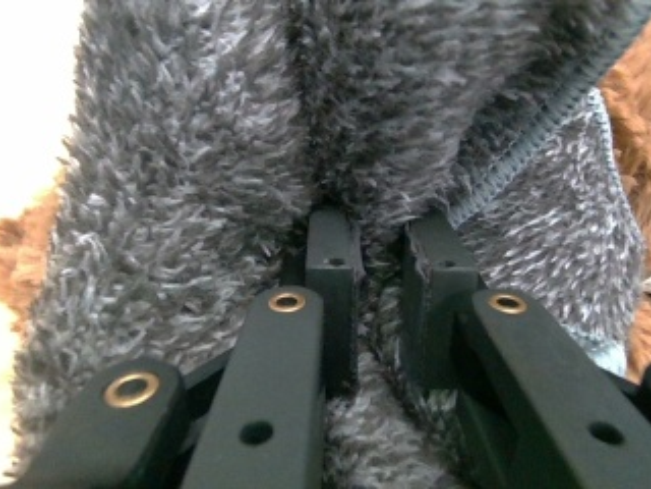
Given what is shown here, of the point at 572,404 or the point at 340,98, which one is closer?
the point at 572,404

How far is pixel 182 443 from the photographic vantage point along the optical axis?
0.209 feet

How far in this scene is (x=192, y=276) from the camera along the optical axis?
11.2 cm

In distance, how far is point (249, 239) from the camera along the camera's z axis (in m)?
0.106

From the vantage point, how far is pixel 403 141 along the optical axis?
9.3 cm

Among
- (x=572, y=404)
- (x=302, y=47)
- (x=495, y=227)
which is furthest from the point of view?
(x=495, y=227)

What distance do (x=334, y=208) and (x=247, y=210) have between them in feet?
0.069

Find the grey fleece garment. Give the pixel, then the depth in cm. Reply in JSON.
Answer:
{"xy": [218, 153], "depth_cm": 10.9}

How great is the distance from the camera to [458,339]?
0.082 meters

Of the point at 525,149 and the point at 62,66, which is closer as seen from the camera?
the point at 525,149

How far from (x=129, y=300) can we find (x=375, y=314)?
6.1 centimetres

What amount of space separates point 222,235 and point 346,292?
0.138 feet

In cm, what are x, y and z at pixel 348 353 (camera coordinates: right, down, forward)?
(0.5, 2.2, 8.8)

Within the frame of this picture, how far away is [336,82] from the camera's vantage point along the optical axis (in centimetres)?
9.0

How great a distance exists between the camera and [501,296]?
0.253ft

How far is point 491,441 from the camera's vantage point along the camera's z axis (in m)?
0.068

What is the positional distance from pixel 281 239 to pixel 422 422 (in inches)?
2.10

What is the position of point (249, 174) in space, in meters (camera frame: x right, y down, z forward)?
(-0.019, -0.018, 0.113)
